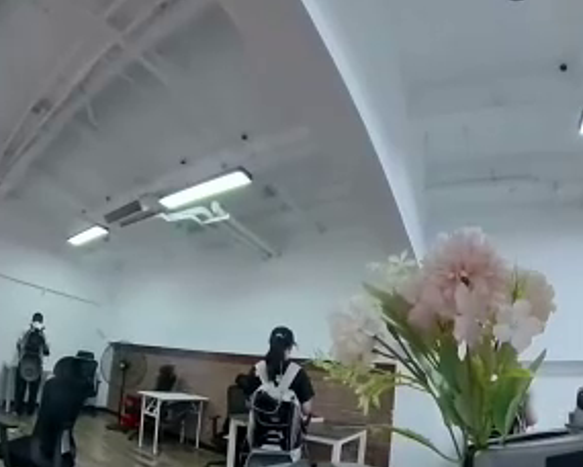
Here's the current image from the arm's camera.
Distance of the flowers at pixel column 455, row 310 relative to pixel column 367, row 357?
Somewhere around 7.6 centimeters.

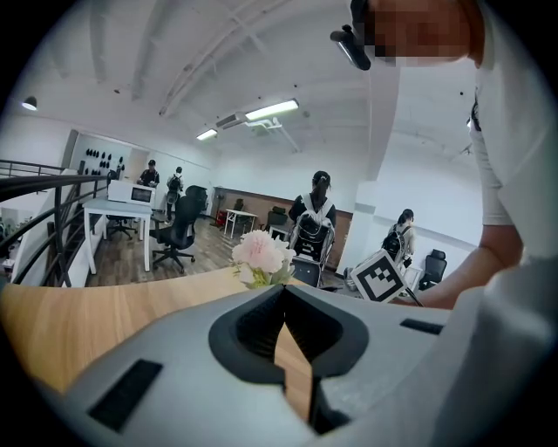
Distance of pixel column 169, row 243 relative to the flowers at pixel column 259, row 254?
Somewhere around 171.9 centimeters.

